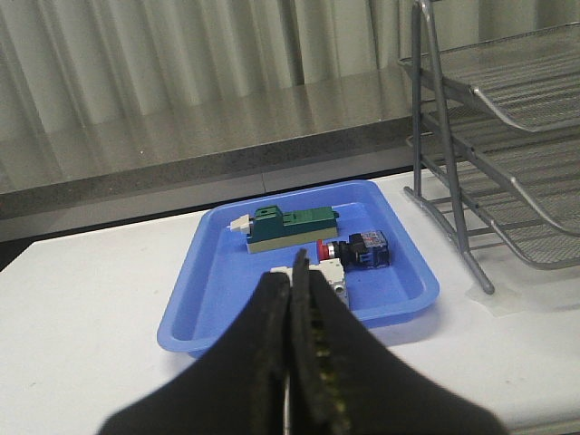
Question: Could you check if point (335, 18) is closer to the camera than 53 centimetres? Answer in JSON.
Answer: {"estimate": false}

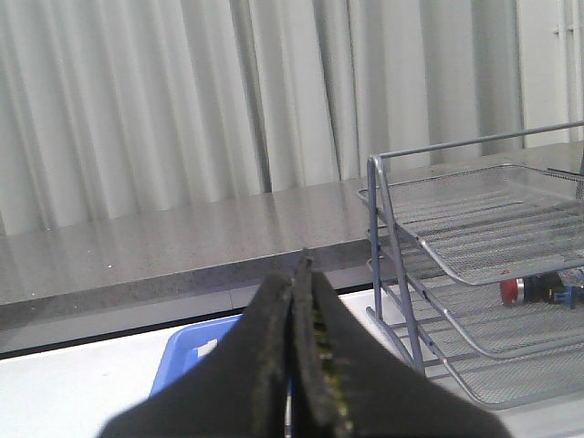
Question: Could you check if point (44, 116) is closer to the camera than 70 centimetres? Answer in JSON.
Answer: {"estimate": false}

